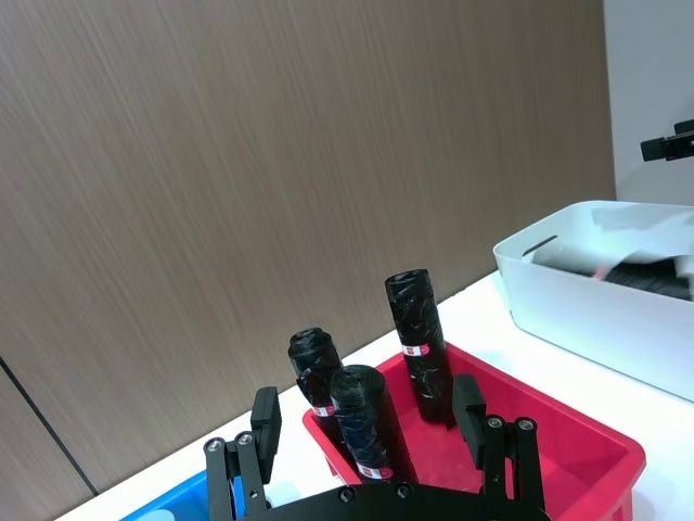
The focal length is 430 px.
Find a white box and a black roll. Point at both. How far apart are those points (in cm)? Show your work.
White box: pixel (637, 331), depth ≈ 40.8 cm
Black roll: pixel (364, 411), depth ≈ 28.6 cm
Gap in the image plane ≈ 26.9 cm
Depth gap = 40.8 - 28.6 = 12.2 cm
Distance = √(gap in the image plane² + depth gap²) = √(26.9² + 12.2²) = 29.5 cm
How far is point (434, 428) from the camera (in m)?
0.453
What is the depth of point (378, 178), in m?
0.613
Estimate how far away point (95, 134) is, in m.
0.447
